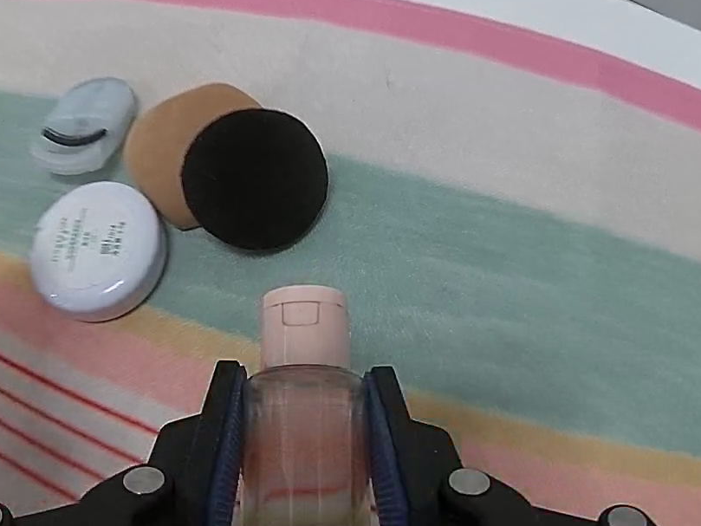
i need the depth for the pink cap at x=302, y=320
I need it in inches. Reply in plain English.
The camera is separated from the pink cap at x=302, y=320 by 4.5 inches.
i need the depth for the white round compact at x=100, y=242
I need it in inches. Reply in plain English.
The camera is separated from the white round compact at x=100, y=242 by 7.7 inches.
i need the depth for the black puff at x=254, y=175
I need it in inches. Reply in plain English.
The camera is separated from the black puff at x=254, y=175 by 7.5 inches.
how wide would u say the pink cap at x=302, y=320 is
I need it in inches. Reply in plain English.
The pink cap at x=302, y=320 is roughly 0.8 inches across.
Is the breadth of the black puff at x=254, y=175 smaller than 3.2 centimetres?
no
